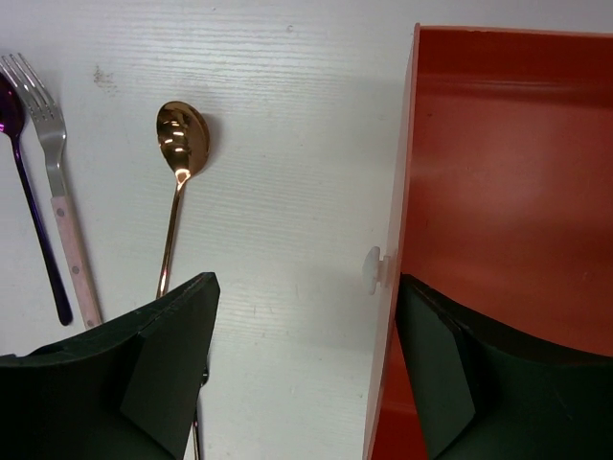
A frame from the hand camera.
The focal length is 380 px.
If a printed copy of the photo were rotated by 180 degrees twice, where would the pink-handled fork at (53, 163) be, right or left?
left
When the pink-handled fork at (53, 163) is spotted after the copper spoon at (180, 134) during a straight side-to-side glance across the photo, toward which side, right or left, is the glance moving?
left
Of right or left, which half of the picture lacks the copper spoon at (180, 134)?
right
